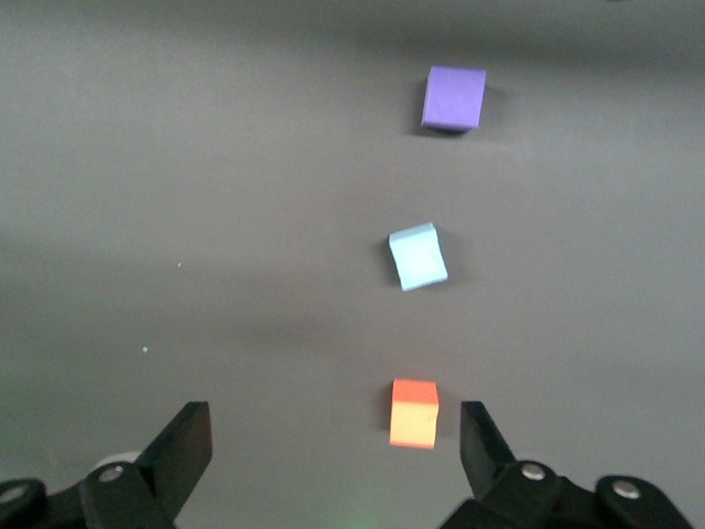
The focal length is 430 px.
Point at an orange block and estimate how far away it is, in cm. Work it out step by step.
Position in the image: (414, 397)
Opposite edges: (411, 446), (417, 380)
Span in the image = sqrt((417 - 411)**2 + (446 - 380)**2) = 66 px
Physical span ~ 8.8 cm
Depth = focal length * physical span / span in the image = 430 * 8.8 / 66 = 57.3 cm
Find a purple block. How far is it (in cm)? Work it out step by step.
Position in the image: (454, 88)
Opposite edges: (449, 129), (458, 68)
Span in the image = sqrt((458 - 449)**2 + (129 - 68)**2) = 62 px
Physical span ~ 6.6 cm
Depth = focal length * physical span / span in the image = 430 * 6.6 / 62 = 45.8 cm
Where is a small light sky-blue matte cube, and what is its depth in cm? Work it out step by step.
Position in the image: (414, 245)
Opposite edges: (395, 263), (440, 250)
Span in the image = sqrt((440 - 395)**2 + (263 - 250)**2) = 47 px
Physical span ~ 5.6 cm
Depth = focal length * physical span / span in the image = 430 * 5.6 / 47 = 51.2 cm
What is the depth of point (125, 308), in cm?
63.7
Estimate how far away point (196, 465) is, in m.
0.138
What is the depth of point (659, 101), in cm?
50.6
